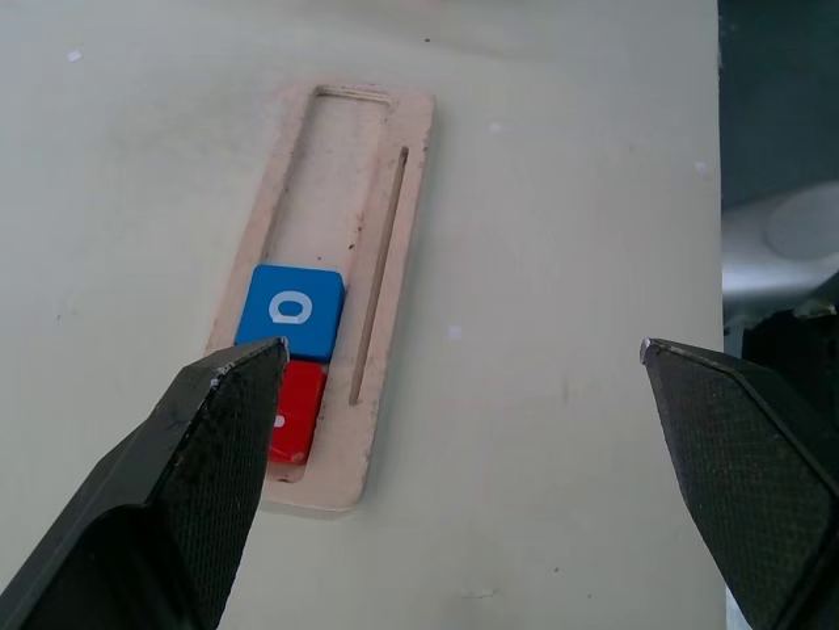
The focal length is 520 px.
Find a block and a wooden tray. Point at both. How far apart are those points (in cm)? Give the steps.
Block: at (295, 302), depth: about 17.1 cm
Wooden tray: at (338, 190), depth: about 19.9 cm
Difference across the image: about 4.5 cm
Depth difference = 19.9 - 17.1 = 2.8 cm
Distance = sqrt(difference across the image^2 + depth difference^2) = sqrt(4.5^2 + 2.8^2) = 5.3 cm
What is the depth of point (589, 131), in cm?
21.8
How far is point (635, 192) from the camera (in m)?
0.21
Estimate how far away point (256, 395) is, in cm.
8.5
